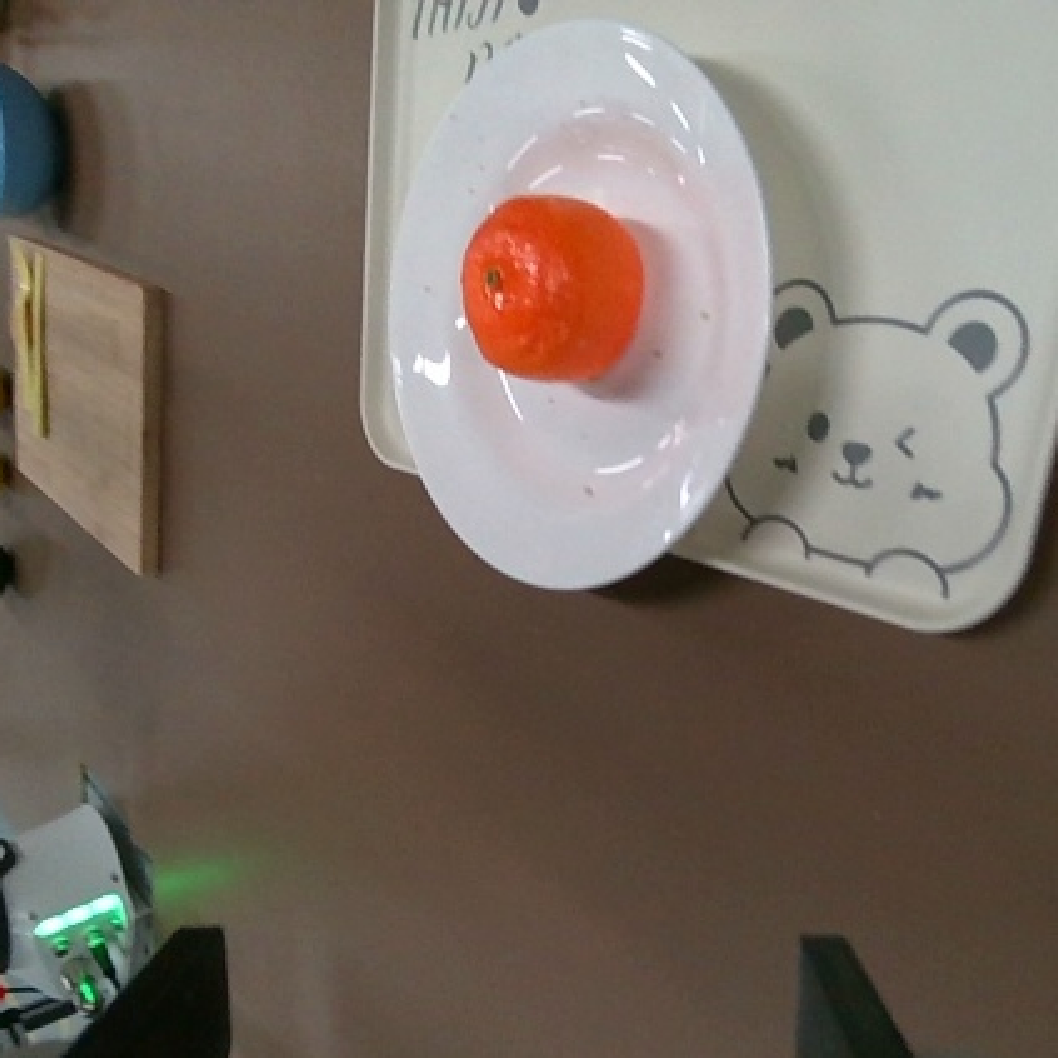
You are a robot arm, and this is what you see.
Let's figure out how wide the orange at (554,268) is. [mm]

71 millimeters.

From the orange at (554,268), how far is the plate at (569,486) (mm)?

110 millimeters.

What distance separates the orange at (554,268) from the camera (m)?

0.364 meters.

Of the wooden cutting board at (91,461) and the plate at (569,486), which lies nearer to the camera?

The plate.

